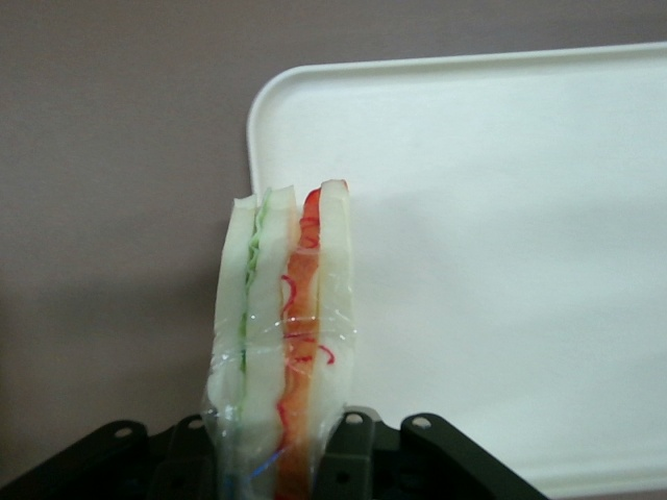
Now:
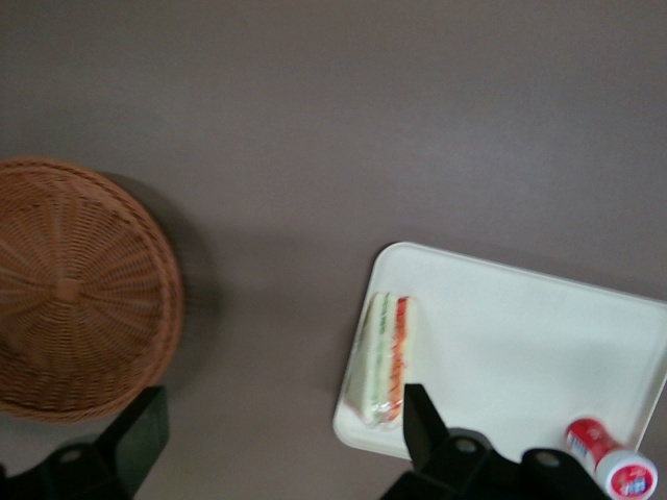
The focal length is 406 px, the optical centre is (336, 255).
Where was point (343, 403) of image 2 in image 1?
hidden
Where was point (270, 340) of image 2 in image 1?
[102, 357]
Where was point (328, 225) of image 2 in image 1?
[128, 85]
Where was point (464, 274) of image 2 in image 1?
[437, 102]
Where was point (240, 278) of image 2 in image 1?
out of view
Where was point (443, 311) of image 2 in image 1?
[420, 194]
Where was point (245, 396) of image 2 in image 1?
hidden
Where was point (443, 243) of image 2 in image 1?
[374, 49]
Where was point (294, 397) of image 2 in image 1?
hidden
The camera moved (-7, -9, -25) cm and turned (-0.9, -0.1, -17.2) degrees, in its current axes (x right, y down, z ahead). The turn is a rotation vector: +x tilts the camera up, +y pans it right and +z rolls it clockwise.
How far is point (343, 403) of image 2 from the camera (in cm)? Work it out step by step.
Match in image 1: hidden, so can't triangulate
Estimated depth ≈ 50.1 cm
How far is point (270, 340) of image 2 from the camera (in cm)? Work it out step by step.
Match in image 1: (102, 357)
Lens distortion: small
With the camera's turn undone = (102, 357) rotated by (0.9, 0.1, 17.2) degrees = (85, 277)
Parallax in x = 85 - 270 = -185 px
Pixels from centre = 85 - 336 = -251 px
Depth = (focal length × move right - pixels from centre × move ahead) / parallax = (406 × (-7) - (-251) × (-25)) / (-185) = (-2842 - 6275) / (-185) = -9117 / (-185) = 49.3 cm
